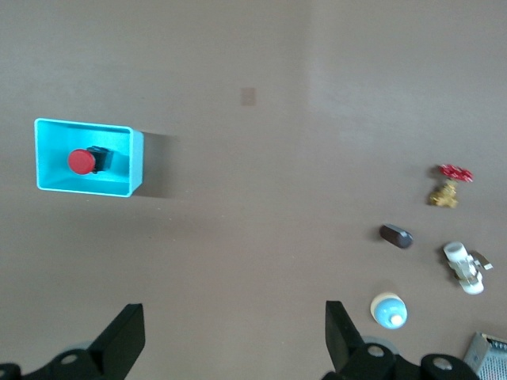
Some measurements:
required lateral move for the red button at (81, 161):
left
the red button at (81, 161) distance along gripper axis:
0.299 m
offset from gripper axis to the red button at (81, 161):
left by 0.251 m and up by 0.084 m
